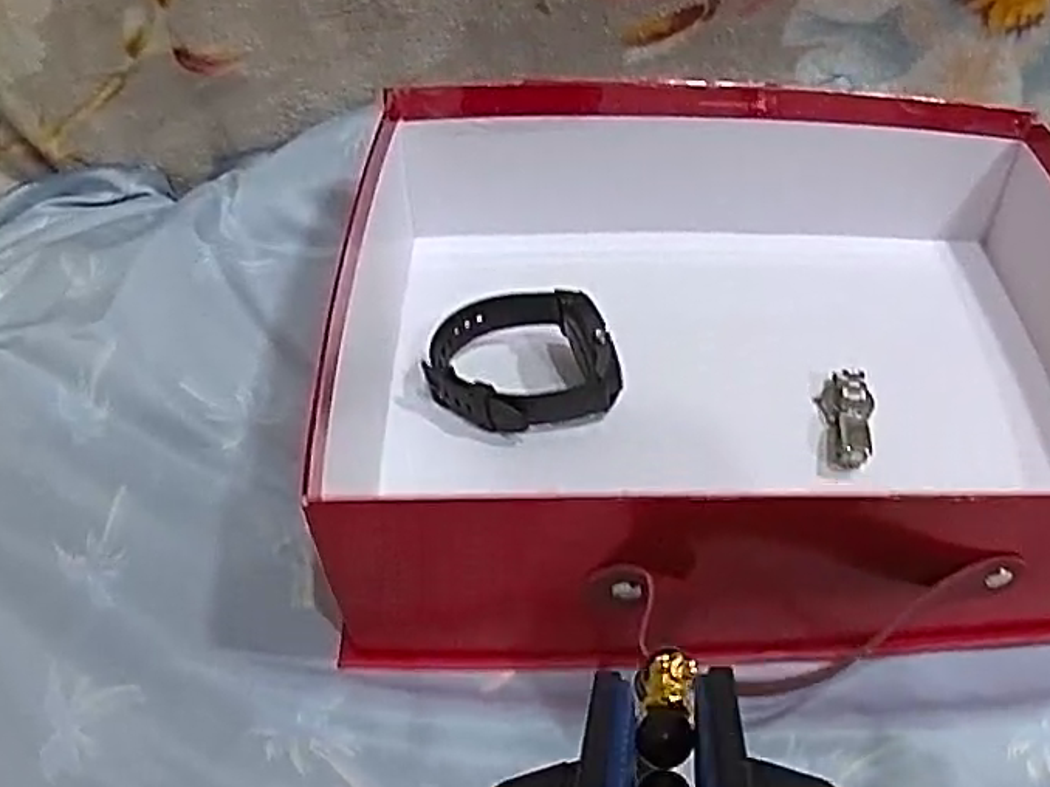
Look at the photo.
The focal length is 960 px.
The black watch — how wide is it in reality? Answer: approx. 8.0 centimetres
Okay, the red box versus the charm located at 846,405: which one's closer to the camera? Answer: the charm
